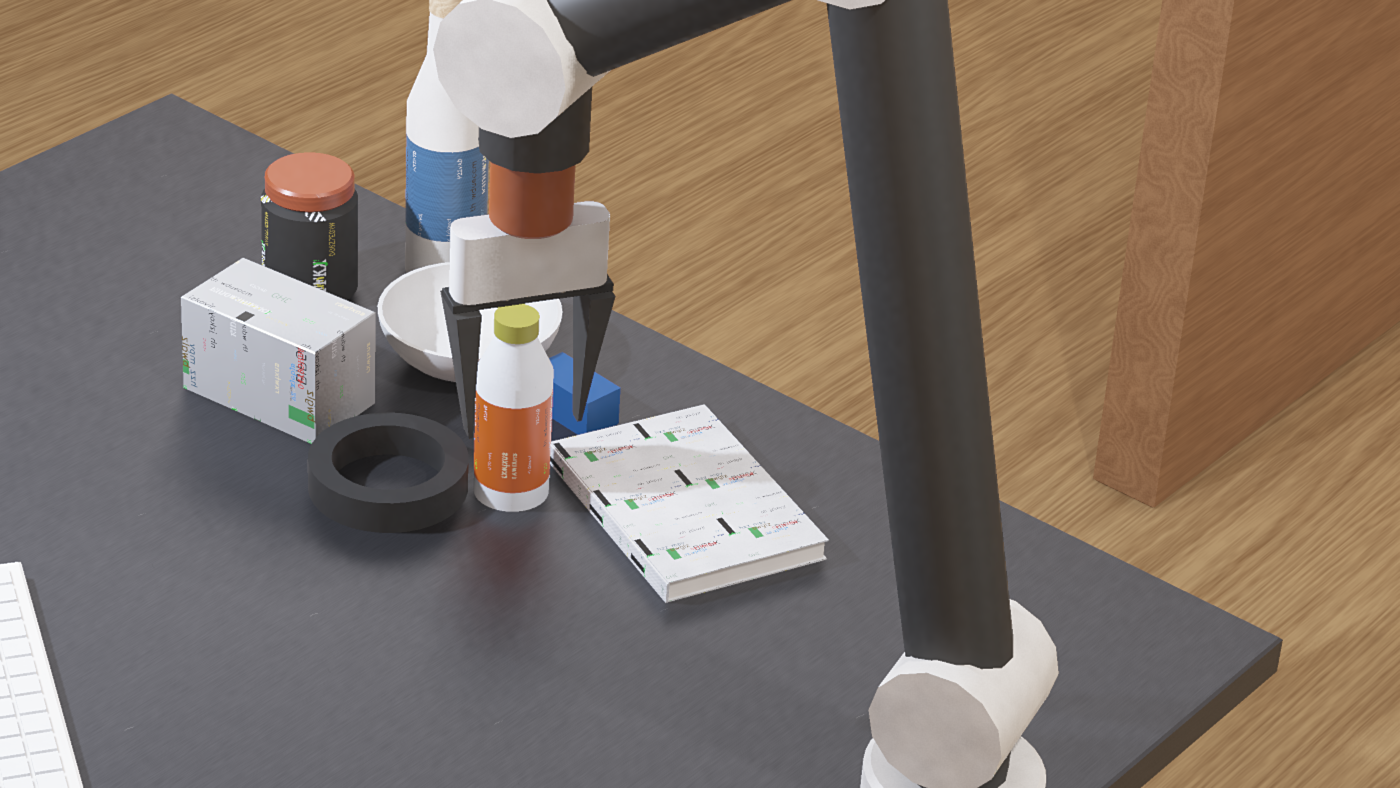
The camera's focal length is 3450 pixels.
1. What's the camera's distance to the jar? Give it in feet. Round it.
8 feet
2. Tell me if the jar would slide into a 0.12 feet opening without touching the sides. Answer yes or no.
no
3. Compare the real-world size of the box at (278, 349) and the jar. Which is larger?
the box
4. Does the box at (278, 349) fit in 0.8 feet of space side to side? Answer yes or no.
yes
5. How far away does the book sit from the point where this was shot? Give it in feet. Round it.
8 feet
